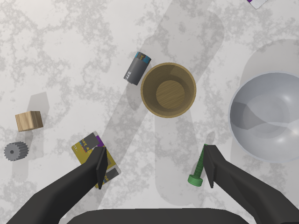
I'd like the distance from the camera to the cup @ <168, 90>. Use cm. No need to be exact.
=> 40cm.
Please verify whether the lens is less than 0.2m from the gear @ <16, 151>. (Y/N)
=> N.
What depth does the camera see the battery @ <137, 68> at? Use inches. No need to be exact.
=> 15in.
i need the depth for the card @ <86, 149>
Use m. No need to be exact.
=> 0.42m.
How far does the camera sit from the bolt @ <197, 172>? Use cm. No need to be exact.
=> 38cm.
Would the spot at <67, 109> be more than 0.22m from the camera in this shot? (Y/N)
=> Y.
